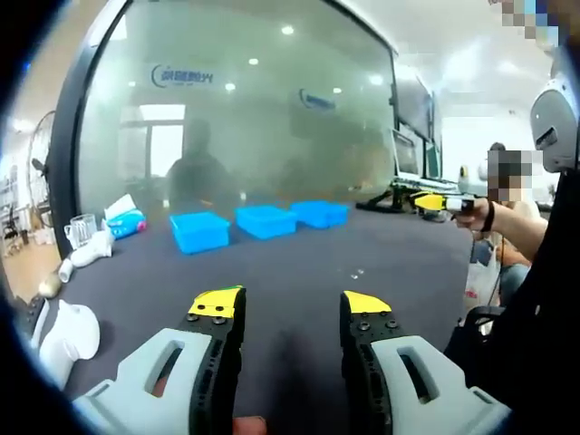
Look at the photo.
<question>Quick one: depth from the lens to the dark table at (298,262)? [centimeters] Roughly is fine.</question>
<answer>35</answer>
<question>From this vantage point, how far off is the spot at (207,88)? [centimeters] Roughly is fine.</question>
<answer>54</answer>
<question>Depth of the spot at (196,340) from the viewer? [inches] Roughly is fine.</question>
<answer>2</answer>
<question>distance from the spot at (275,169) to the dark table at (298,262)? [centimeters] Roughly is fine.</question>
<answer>51</answer>
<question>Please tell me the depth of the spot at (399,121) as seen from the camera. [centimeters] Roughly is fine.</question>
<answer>69</answer>
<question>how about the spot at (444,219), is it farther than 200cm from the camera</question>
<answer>No</answer>
